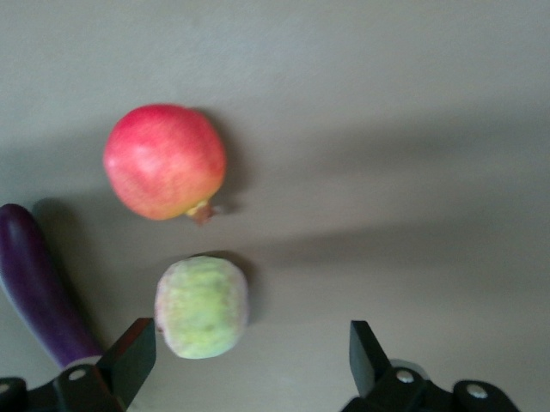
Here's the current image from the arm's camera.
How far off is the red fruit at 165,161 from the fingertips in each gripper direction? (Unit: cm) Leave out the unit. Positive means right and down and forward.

(-5.6, -8.2, +4.7)

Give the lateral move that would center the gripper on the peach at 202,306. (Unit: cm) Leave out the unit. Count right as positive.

-4.2

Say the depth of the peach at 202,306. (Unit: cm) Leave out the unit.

23.7

